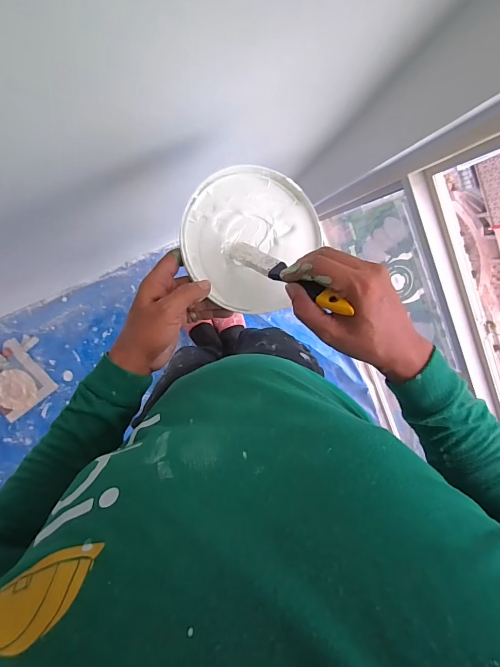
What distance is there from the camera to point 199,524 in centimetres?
21.2

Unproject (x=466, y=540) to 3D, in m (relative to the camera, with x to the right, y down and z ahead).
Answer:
(0.117, 0.111, 0.204)

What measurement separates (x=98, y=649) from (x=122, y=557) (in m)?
0.038

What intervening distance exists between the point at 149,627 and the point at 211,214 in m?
0.384

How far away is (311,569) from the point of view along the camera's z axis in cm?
19.1

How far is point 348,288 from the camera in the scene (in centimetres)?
33.6

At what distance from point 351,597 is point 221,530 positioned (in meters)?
0.072

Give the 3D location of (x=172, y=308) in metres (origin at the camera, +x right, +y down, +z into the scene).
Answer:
(-0.079, -0.026, 0.389)

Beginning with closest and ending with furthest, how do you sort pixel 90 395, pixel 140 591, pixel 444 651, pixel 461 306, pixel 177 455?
pixel 444 651 → pixel 140 591 → pixel 177 455 → pixel 90 395 → pixel 461 306

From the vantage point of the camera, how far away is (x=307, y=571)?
0.624 ft

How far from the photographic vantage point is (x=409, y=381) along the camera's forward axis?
1.180 ft

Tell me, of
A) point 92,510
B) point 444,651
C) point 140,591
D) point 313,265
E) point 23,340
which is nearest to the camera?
point 444,651

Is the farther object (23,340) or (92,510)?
(23,340)

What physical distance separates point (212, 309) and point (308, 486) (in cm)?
27.1

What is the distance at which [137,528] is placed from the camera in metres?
0.213

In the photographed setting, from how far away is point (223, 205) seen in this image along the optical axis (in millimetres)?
449

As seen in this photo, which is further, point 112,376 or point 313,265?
point 112,376

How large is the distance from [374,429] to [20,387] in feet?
5.981

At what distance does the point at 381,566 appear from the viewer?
7.46 inches

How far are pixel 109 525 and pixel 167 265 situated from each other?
0.286 metres

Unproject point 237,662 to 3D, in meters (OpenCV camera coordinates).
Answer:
(-0.005, 0.139, 0.161)

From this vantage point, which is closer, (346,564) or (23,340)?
(346,564)

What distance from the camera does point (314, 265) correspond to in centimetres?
34.9
